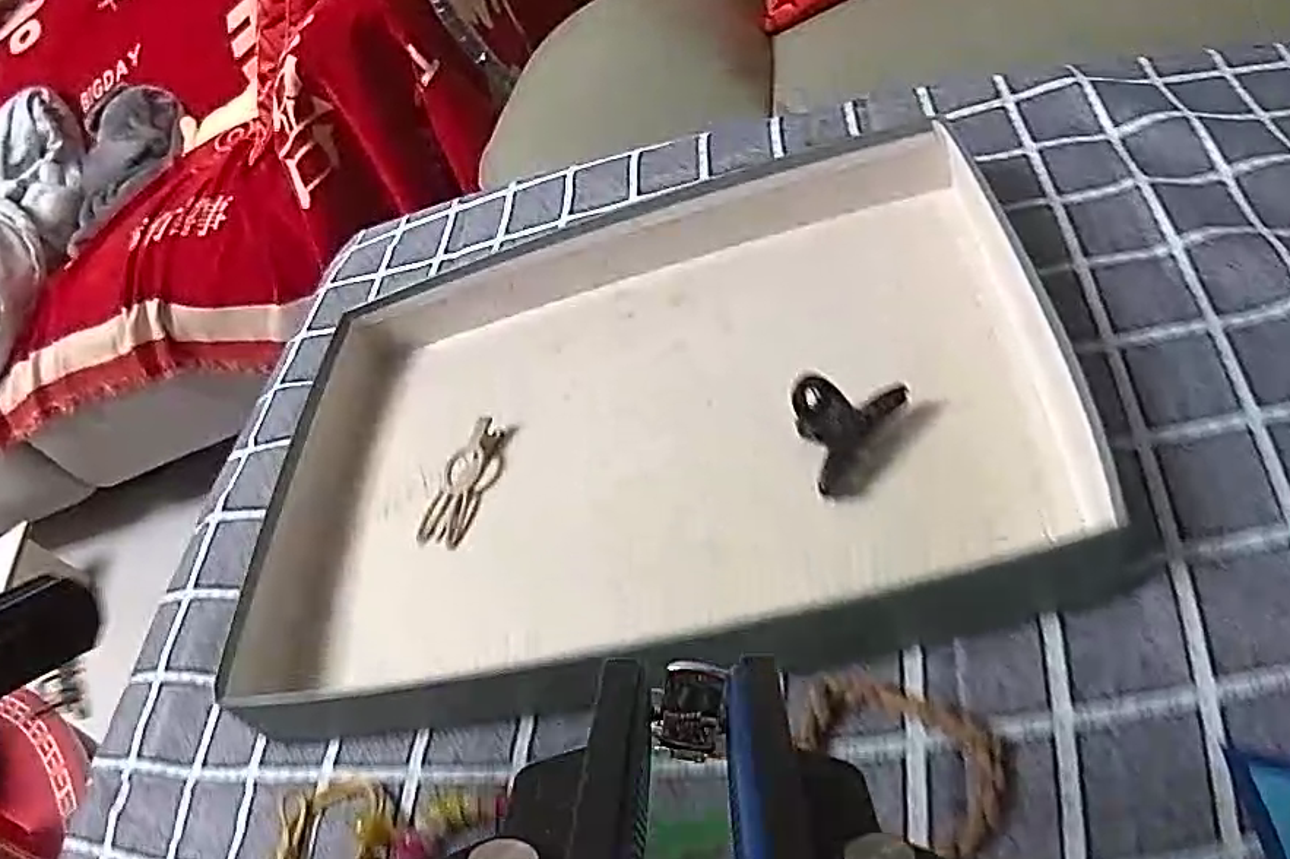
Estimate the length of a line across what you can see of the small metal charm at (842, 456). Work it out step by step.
Actual size: about 3.0 cm
Endpoints: (837, 497), (849, 401)
Size in the image = sqrt((849 - 837)^2 + (497 - 401)^2) = 97 px
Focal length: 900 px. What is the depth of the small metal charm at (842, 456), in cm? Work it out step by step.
Distance = focal length * actual size / size in the image = 900 * 3.0 / 97 = 27.8 cm
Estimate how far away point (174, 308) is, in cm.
101.8
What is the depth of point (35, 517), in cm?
138.0
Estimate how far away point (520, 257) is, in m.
0.385
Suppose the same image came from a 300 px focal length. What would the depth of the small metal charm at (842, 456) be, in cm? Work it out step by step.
Distance = focal length * actual size / size in the image = 300 * 3.0 / 97 = 9.3 cm
